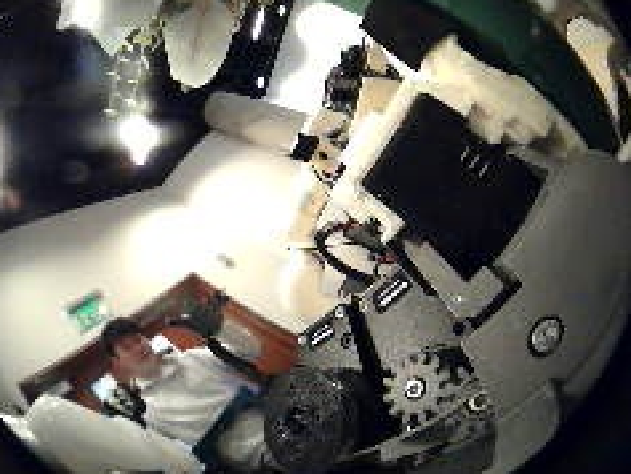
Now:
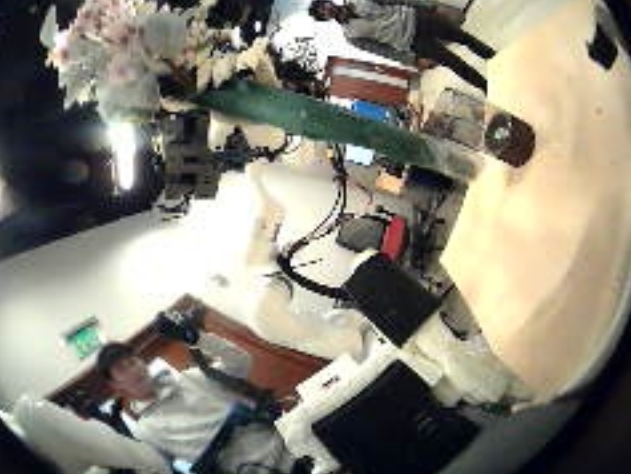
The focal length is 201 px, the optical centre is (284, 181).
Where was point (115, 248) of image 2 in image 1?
[123, 225]
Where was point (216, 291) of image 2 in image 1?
[222, 272]
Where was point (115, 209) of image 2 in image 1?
[126, 184]
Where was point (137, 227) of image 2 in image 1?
[146, 204]
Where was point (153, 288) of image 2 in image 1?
[157, 266]
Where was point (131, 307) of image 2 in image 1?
[135, 283]
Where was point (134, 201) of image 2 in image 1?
[145, 177]
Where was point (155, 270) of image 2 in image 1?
[163, 247]
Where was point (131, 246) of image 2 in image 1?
[139, 223]
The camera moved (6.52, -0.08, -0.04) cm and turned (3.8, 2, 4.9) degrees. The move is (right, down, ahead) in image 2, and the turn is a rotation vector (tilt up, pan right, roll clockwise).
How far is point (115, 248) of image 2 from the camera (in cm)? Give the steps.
Same point in image 1: (123, 225)
Lens distortion: too large to triangulate
Estimated depth: about 181.7 cm
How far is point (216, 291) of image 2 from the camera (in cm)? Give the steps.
Same point in image 1: (222, 272)
Lens distortion: too large to triangulate
Estimated depth: about 171.5 cm
